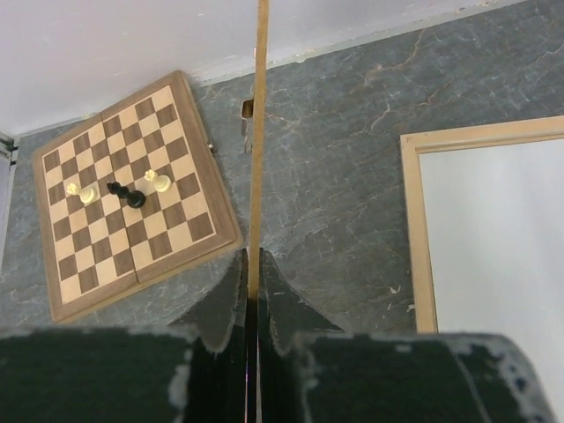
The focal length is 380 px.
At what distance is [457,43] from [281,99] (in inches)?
9.13

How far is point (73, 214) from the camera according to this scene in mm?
540

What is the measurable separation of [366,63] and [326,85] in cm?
5.9

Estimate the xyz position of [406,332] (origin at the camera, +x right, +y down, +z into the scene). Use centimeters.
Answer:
(13.1, 12.9, 41.1)

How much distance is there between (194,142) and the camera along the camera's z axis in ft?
1.710

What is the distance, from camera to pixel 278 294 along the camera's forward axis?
99 mm

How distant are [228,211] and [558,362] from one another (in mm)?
372

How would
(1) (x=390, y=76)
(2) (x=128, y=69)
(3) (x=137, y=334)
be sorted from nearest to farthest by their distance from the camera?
(3) (x=137, y=334) → (1) (x=390, y=76) → (2) (x=128, y=69)

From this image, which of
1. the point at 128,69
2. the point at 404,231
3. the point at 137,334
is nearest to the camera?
the point at 137,334

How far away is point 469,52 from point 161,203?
43.5 cm

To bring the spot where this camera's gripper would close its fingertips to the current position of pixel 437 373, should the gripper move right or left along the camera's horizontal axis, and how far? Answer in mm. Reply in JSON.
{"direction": "right", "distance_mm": 24}

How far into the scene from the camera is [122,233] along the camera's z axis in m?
0.507

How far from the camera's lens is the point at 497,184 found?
43.0 cm

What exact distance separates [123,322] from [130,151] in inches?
9.51

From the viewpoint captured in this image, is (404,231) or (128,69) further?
(128,69)

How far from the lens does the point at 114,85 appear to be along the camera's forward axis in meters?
0.587

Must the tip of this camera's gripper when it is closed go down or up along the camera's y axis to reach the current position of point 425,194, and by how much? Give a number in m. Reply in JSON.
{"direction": "up", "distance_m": 0.039}

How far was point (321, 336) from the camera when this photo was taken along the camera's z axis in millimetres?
34

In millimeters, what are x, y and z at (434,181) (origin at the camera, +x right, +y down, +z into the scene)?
(174, -34, 447)

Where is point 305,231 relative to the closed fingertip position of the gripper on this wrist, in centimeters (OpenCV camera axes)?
(3.9, 0.5, 32.2)

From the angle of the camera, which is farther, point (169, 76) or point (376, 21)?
point (169, 76)

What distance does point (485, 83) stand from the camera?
0.467m

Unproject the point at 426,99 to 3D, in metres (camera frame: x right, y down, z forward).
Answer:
(0.176, -0.138, 0.480)

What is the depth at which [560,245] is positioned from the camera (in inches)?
15.70

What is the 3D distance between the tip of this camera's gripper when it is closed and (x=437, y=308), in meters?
0.323

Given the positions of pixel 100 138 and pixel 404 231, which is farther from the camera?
pixel 100 138

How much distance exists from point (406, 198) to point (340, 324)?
159 millimetres
